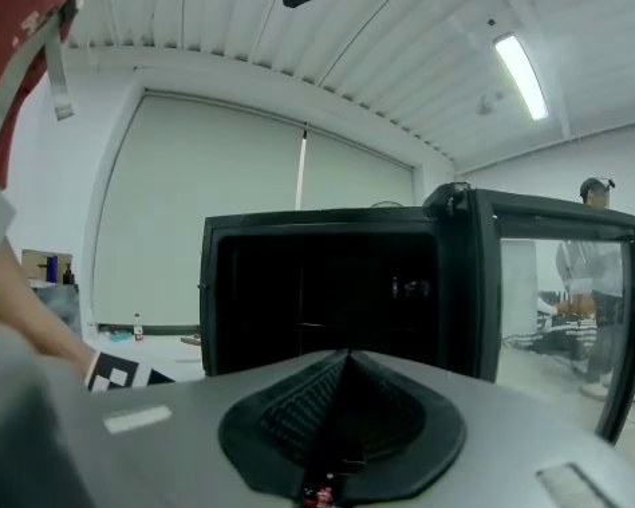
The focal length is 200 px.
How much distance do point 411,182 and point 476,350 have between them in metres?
3.14

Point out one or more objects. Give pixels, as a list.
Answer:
- open fridge (322,291)
- glass door (560,315)
- person (588,276)

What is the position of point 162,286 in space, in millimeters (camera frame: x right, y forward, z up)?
(-1303, 1512, -266)

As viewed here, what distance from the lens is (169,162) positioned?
153.3 cm

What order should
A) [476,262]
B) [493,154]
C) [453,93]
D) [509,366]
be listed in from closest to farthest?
[476,262], [509,366], [453,93], [493,154]

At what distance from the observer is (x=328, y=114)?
192.2 cm

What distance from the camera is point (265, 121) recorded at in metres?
1.90

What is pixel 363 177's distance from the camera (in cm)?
237.9

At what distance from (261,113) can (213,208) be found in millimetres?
1114

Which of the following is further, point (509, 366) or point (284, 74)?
point (284, 74)

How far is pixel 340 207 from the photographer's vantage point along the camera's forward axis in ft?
7.36

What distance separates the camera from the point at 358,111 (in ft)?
6.79

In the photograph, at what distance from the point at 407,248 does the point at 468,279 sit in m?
0.10

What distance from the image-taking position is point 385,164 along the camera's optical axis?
99.74 inches

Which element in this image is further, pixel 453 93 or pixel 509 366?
pixel 453 93

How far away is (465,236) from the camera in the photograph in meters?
0.17

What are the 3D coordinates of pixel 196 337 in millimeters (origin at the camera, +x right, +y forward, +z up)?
(-1035, 1545, -690)

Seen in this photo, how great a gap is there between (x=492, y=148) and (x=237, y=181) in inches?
144.44
